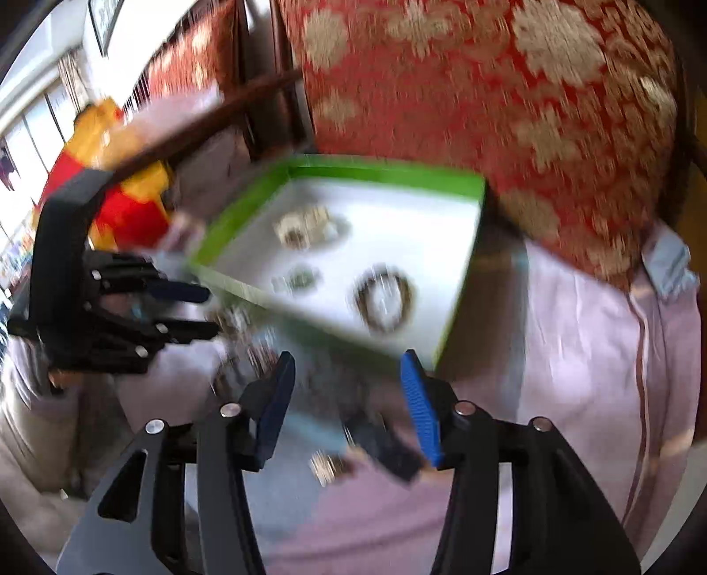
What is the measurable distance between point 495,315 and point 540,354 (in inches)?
2.23

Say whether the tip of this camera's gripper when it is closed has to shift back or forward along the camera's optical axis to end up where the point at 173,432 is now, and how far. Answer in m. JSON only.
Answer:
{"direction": "back", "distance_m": 0.067}

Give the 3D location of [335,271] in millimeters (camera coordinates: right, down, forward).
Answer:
(-16, -19, 299)

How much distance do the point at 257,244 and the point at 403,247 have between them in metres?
0.196

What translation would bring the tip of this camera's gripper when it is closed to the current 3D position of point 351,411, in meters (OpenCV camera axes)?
(0.000, 0.064, 0.076)

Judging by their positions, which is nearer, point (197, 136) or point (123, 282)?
point (123, 282)

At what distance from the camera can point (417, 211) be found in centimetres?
30.9

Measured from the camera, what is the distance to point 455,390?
19.3 cm

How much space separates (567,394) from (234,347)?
31.8 centimetres

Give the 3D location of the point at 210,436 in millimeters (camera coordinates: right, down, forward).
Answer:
(-38, 40, 59)

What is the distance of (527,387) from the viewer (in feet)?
0.571

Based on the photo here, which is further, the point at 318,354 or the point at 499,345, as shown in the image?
the point at 318,354

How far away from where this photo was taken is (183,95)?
0.330 m

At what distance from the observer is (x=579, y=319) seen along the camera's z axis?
0.191m

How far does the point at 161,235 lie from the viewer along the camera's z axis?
431mm

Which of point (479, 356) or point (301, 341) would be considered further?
point (301, 341)

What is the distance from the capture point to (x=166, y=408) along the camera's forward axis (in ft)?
0.752

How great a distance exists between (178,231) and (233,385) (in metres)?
0.220

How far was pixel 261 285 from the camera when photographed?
0.312 meters

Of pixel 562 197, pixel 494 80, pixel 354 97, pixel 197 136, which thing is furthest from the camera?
pixel 197 136

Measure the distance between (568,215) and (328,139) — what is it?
0.963 ft

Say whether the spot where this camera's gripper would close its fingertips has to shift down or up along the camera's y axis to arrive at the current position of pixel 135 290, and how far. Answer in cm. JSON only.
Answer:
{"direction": "up", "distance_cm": 3.4}

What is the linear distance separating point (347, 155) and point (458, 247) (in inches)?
7.07

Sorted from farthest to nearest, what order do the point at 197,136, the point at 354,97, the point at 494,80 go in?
1. the point at 197,136
2. the point at 354,97
3. the point at 494,80

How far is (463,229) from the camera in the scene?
0.280 meters

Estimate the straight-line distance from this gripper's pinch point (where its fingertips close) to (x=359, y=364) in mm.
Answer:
92

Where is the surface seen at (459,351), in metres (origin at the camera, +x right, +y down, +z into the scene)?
(0.092, 0.053, 0.211)
